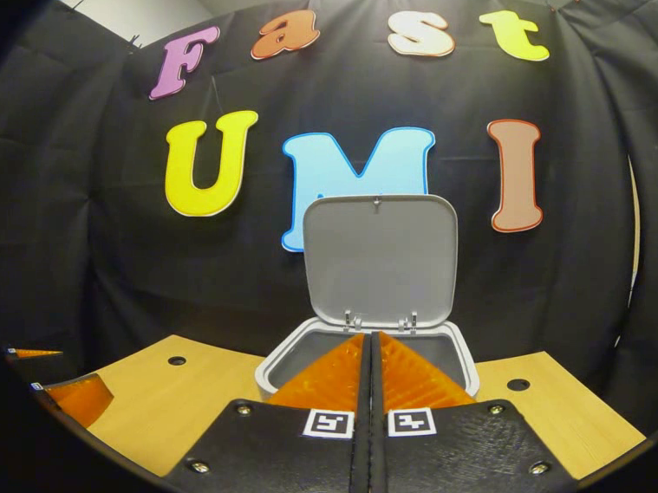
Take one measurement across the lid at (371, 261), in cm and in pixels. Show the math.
Physical size ≈ 19.1 cm
Endpoints: (304, 261), (456, 261)
Size in the image = 456 - 304 = 152 px
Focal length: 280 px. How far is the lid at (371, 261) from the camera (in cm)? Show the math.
Distance from the camera = focal length · physical size / size in the image = 280 · 19.1 / 152 = 35.2 cm
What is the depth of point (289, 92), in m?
0.604
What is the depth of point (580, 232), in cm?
56.7
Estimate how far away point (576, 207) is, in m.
0.571
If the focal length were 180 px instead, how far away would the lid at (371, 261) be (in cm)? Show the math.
Distance from the camera = focal length · physical size / size in the image = 180 · 19.1 / 152 = 22.6 cm
